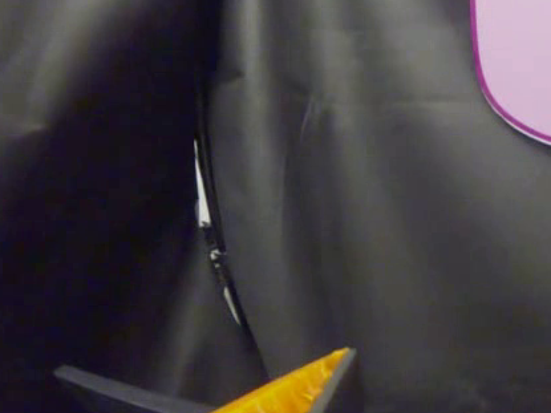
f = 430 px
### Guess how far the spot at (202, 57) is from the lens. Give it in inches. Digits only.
14.7

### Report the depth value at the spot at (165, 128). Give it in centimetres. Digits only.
35.8

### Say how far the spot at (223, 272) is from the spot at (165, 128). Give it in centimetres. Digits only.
15.7

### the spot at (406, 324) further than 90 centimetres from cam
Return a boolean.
false

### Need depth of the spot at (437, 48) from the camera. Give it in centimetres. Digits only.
35.7

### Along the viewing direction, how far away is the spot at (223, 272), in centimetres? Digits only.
41.3

